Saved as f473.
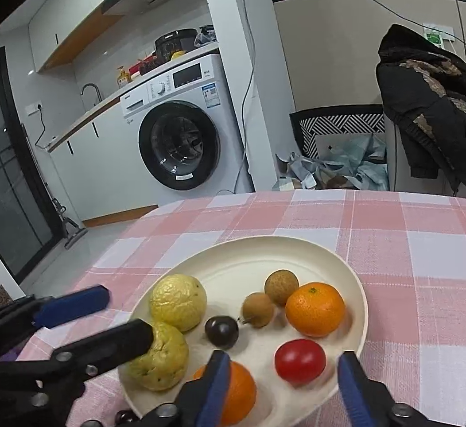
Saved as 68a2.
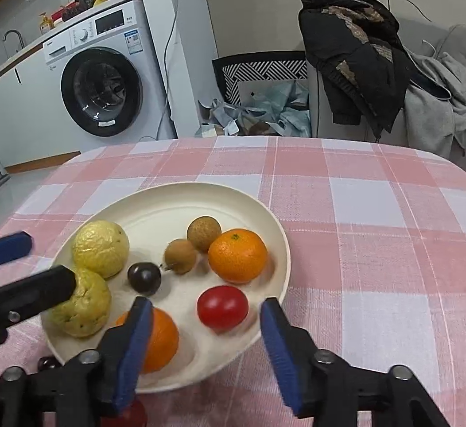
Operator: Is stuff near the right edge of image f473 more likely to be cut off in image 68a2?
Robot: No.
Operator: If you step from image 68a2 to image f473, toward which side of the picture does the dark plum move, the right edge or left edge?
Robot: Right edge.
